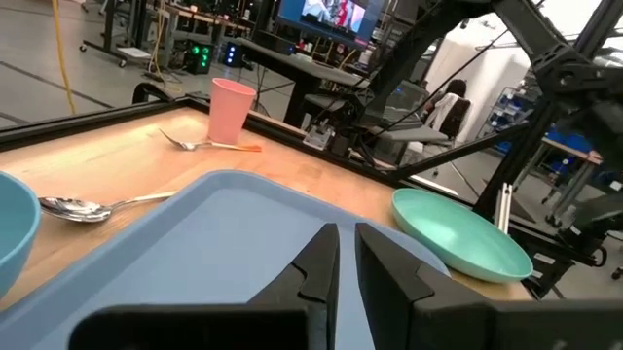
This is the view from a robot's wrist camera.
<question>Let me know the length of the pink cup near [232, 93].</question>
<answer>0.116 m</answer>
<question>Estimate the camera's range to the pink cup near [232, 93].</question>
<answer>0.558 m</answer>
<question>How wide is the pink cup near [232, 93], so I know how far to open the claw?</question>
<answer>0.064 m</answer>
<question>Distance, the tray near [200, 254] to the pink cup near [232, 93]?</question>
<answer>0.329 m</answer>
